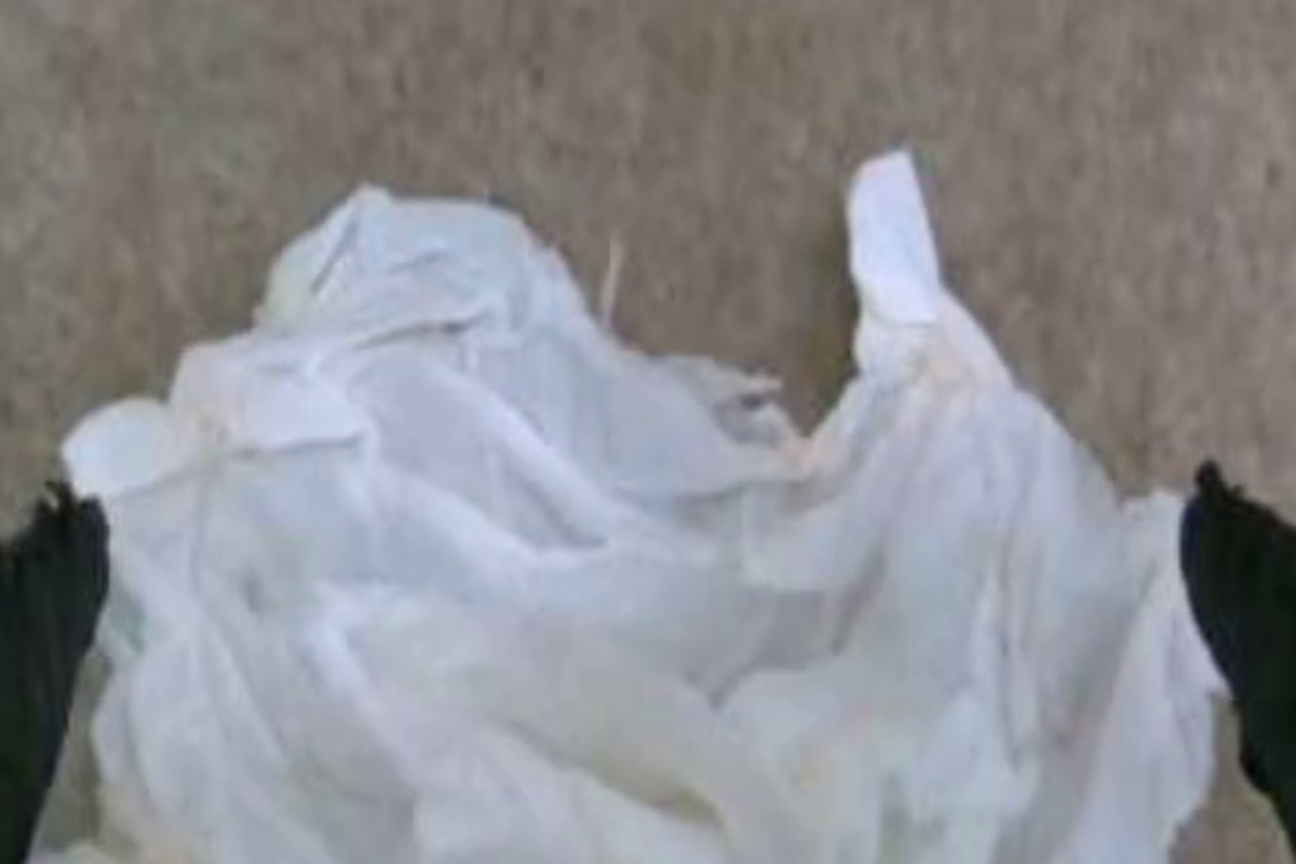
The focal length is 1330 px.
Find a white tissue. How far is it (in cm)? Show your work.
Position in the image: (622, 747)
Edges: (97, 720), (1184, 817)
Size in the image = sqrt((1184 - 97)^2 + (817 - 720)^2) = 1091 px
Real size: about 10.3 cm
Distance from the camera = focal length * real size / size in the image = 1330 * 10.3 / 1091 = 12.6 cm
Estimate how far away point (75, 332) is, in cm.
15.8
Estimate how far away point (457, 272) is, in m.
0.141
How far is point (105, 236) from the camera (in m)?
0.162
